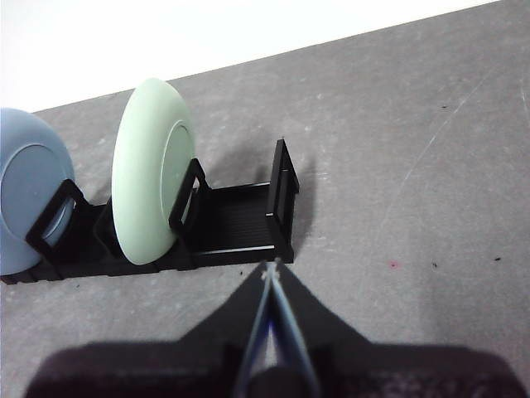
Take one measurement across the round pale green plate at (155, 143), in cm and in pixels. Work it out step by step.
Physical size: about 18.0 cm
Edges: (132, 262), (167, 84)
Size in pixels = sqrt((167 - 132)^2 + (262 - 84)^2) = 181 px
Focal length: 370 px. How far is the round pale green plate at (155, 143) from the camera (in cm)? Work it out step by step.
Distance = focal length * physical size / size in pixels = 370 * 18.0 / 181 = 36.8 cm
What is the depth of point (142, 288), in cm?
43.3
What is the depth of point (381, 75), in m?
0.601
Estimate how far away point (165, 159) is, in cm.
35.2
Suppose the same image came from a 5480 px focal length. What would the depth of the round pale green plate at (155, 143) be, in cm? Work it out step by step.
Distance = focal length * physical size / size in pixels = 5480 * 18.0 / 181 = 545.0 cm
